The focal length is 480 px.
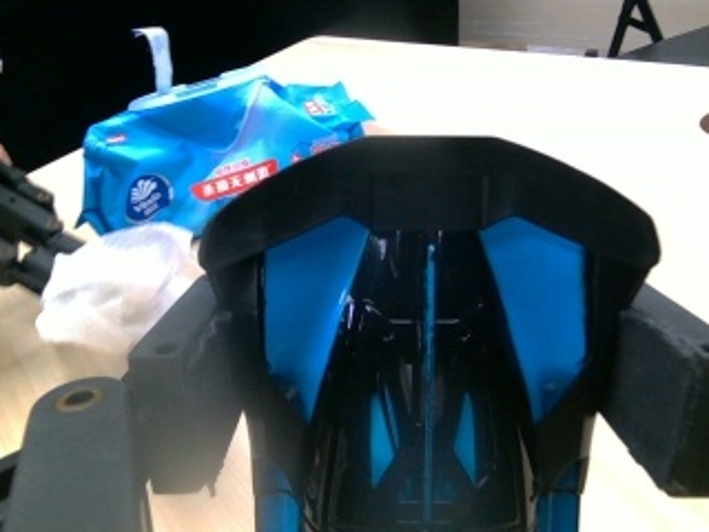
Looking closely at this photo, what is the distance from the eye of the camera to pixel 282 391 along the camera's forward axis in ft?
0.248

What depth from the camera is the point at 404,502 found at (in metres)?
0.080

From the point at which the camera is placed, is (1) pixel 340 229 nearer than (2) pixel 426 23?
Yes

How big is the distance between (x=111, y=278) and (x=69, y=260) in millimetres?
25

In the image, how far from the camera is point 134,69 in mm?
916

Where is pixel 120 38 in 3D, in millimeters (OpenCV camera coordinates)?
(-424, -413, 882)

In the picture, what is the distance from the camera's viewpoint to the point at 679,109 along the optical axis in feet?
1.076

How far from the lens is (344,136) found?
0.329 metres

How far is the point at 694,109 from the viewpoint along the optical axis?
0.323 meters

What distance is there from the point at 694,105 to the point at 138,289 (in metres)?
0.376

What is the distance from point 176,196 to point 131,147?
41mm

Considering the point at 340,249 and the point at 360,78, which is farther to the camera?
the point at 360,78

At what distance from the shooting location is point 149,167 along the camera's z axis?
318mm

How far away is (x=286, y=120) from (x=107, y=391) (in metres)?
0.286

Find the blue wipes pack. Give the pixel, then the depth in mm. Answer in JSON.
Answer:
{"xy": [222, 145], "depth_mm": 332}

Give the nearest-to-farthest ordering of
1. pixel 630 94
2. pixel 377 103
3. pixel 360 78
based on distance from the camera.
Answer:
pixel 630 94 → pixel 377 103 → pixel 360 78

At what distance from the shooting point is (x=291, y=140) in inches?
12.98

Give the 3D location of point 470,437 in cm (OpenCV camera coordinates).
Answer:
(1.9, 2.8, 7.9)
